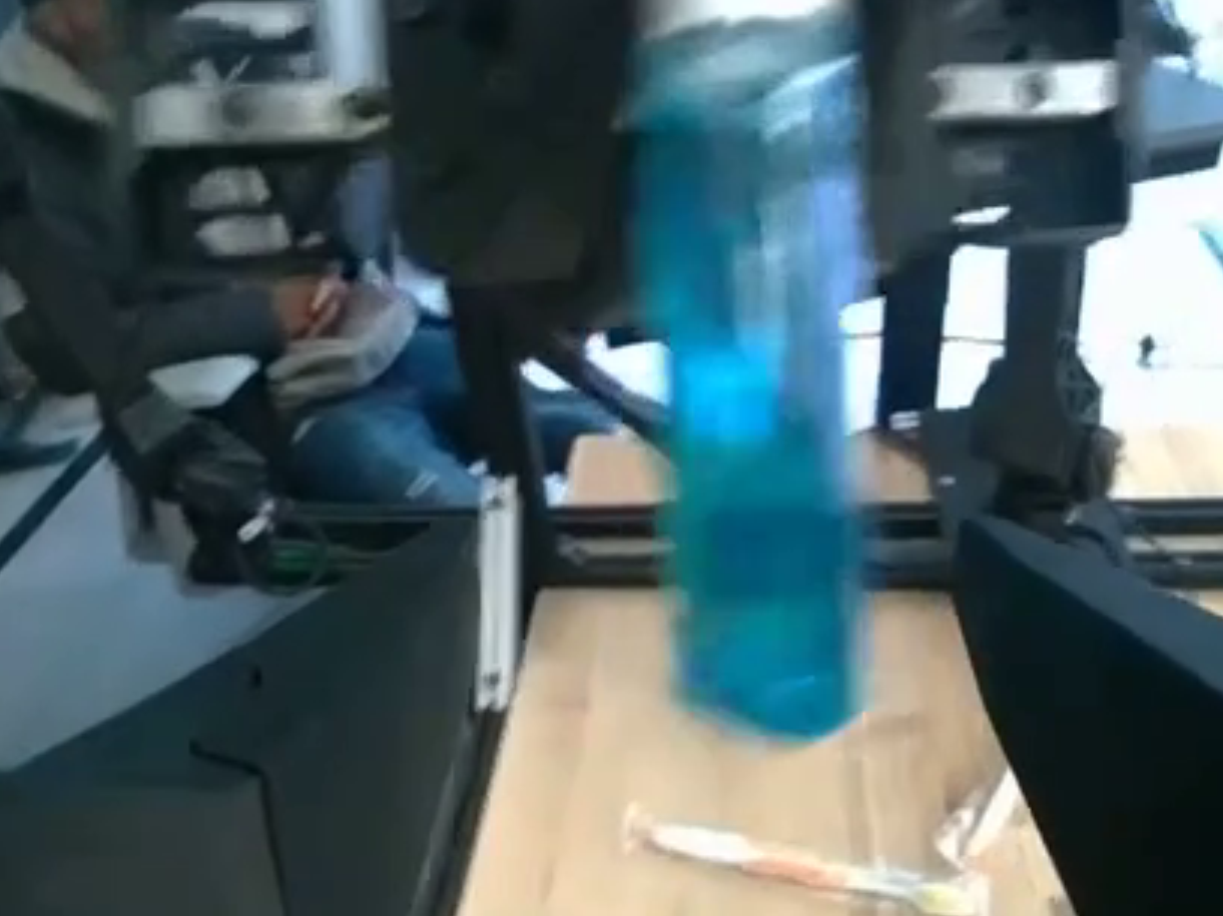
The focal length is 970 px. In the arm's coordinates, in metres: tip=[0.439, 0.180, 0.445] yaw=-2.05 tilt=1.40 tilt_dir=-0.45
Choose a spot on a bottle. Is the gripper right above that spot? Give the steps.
Bottle: at (749, 388)
Going straight down, the gripper lands at: (736, 550)
Offset right in the image ≈ 0.003 m
Offset up in the image ≈ 0.003 m
Image right, in the arm's axes = (cos(yaw), sin(yaw)) = (cos(-2.05), sin(-2.05)) = (-0.461, -0.887)
Image up, in the arm's axes = (-sin(yaw), cos(yaw)) = (0.887, -0.461)
Move = offset right · image right + offset up · image up = 0.003 · (-0.461, -0.887) + 0.003 · (0.887, -0.461) = (0.001, -0.004) m
New position = tip + move = (0.439, 0.180) + (0.001, -0.004) = (0.440, 0.176) m
Length of the move = √(0.001² + (-0.004)²) = 0.004 m
Lined up (within 0.02 m)? 0.004 < 0.02, so yes
